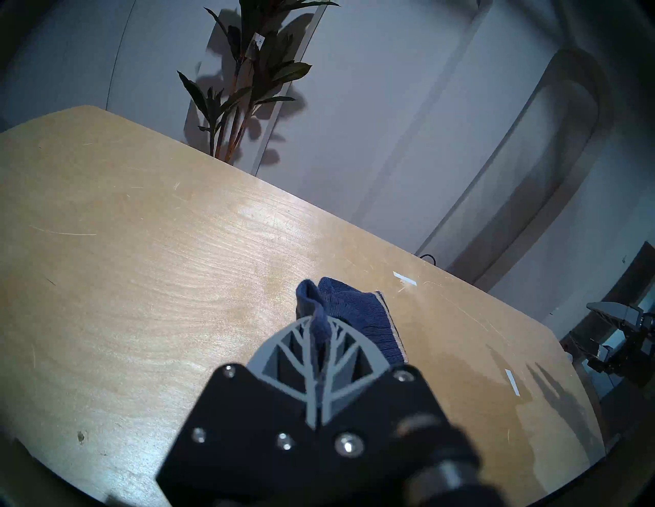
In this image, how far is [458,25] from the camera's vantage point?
46.94 inches

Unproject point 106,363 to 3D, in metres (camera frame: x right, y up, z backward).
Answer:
(-0.136, -0.070, -0.131)

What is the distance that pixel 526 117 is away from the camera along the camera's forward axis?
142.9cm

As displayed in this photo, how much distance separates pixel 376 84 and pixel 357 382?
1.77m

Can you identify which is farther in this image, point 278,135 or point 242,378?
point 278,135

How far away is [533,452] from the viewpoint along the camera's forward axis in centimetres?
21.6

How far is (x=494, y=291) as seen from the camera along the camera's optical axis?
1.96m

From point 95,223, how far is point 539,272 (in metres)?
2.60

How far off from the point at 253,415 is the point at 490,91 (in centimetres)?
181.4

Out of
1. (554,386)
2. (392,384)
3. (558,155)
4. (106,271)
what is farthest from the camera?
(558,155)

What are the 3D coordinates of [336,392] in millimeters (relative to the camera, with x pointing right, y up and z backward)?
(4, -42, -72)

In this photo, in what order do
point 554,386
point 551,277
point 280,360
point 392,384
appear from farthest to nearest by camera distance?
point 551,277, point 554,386, point 280,360, point 392,384

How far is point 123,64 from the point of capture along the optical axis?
1.36 m

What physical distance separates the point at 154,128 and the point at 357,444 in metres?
2.19

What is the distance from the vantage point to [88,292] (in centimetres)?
15.6

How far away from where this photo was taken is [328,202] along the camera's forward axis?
1873 mm

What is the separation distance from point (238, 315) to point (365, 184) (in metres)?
1.69

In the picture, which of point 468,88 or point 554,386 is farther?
point 468,88

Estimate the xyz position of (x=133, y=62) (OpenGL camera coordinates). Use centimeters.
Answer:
(-131.2, 132.0, -135.9)

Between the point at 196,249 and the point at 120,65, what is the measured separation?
7.167 ft

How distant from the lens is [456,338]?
32.9 cm

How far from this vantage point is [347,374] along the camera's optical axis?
3.40 inches

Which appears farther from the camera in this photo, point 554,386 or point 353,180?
point 353,180
